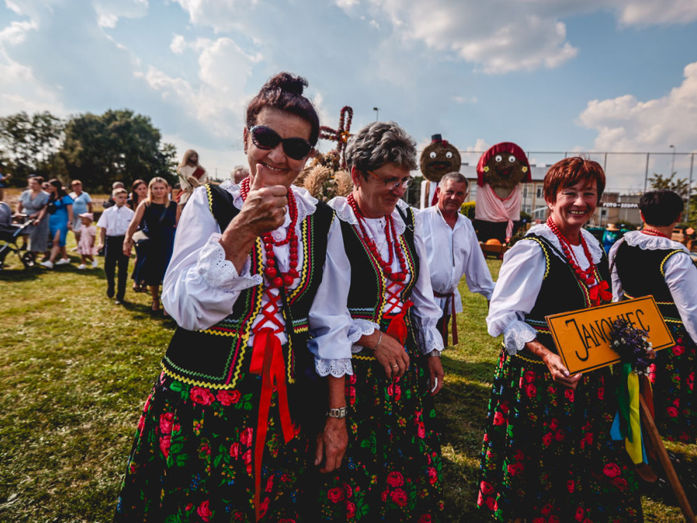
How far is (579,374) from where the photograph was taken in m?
1.86

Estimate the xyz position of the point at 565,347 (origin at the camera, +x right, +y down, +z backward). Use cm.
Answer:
(111, 44, -188)

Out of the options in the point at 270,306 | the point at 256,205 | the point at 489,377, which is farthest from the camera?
the point at 489,377

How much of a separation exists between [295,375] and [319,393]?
132mm

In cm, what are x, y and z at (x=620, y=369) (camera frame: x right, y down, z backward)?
(162, 64, -218)

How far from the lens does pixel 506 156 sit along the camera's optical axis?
43.6ft

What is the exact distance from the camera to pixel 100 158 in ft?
119

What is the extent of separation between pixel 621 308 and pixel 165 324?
5.68 meters

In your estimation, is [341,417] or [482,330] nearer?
[341,417]

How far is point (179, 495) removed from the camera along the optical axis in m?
1.33

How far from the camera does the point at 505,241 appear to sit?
47.6ft

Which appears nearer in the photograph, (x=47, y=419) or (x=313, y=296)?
(x=313, y=296)

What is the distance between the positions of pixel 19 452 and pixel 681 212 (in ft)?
18.2

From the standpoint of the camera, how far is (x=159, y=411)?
4.62ft

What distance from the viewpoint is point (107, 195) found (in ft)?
128

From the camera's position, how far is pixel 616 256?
3.15 metres

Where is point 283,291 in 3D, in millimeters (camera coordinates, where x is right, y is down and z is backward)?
(-255, 115, -1424)

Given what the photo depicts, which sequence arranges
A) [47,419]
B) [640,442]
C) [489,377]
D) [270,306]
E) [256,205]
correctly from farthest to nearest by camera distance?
[489,377]
[47,419]
[640,442]
[270,306]
[256,205]

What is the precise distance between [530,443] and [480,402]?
182cm

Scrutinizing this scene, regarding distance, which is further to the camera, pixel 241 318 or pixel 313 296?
pixel 313 296

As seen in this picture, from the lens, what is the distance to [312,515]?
1696 millimetres

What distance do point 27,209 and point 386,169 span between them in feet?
34.9

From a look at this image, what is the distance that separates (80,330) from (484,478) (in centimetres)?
550
